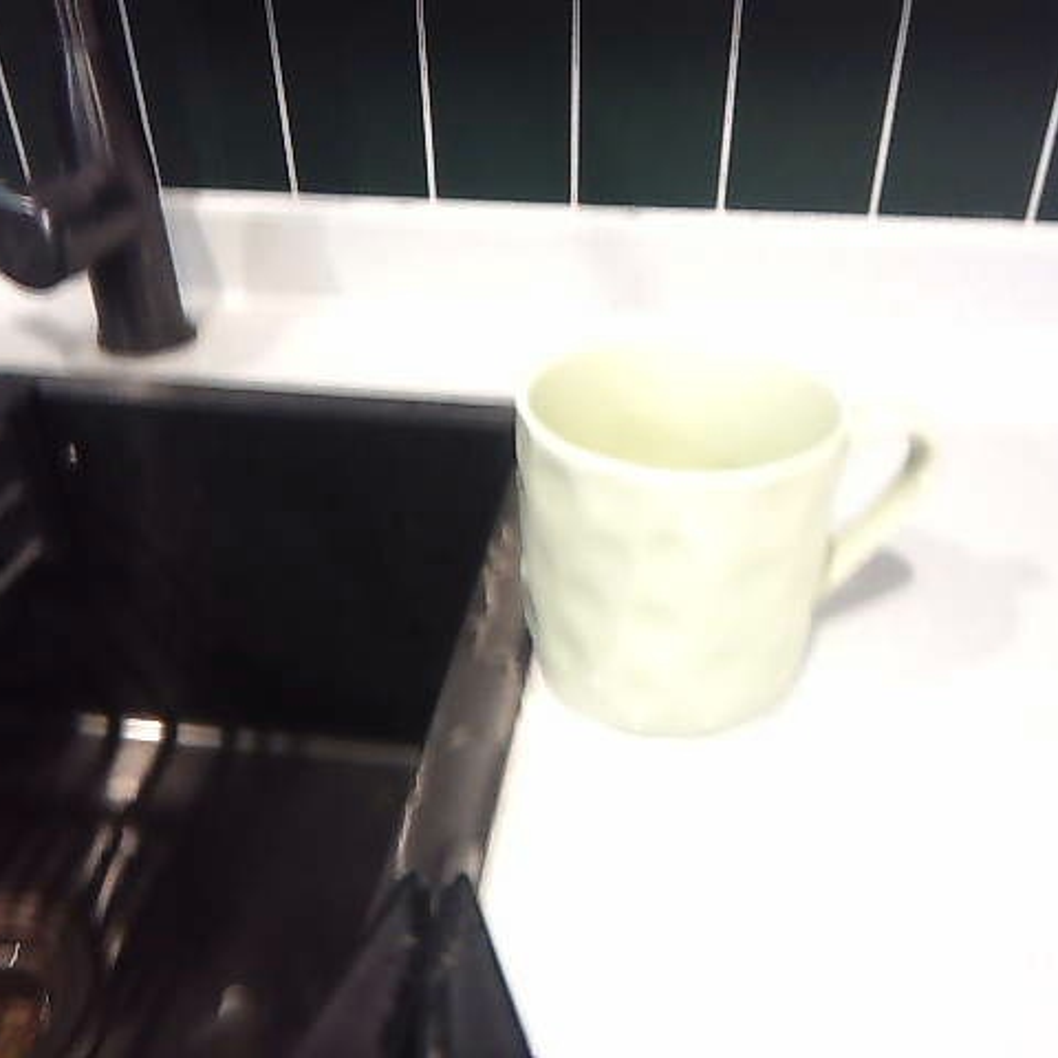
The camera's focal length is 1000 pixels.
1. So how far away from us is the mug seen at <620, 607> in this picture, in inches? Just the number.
10.5
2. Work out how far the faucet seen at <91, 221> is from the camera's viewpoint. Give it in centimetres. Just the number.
46.1
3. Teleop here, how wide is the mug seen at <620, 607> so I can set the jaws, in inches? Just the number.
4.4
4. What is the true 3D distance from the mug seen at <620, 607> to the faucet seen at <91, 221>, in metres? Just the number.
0.339
